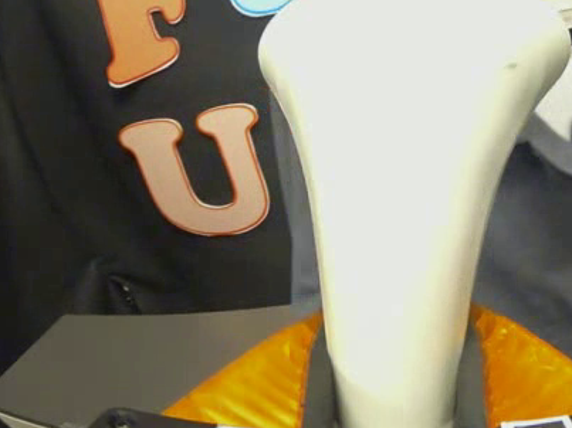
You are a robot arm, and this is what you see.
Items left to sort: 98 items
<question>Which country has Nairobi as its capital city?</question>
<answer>Nairobi is the capital city of Kenya.</answer>
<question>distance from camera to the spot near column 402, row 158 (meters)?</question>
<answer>0.103 meters</answer>
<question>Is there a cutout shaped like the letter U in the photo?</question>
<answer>Yes, there is.</answer>
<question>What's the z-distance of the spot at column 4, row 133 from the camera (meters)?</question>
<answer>1.005 meters</answer>
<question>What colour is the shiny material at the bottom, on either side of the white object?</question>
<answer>The shiny material is orange.</answer>
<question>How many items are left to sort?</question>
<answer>There are 98 items left to sort.</answer>
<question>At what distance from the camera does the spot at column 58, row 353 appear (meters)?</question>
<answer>0.642 meters</answer>
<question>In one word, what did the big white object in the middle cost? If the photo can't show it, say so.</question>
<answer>Unknown</answer>
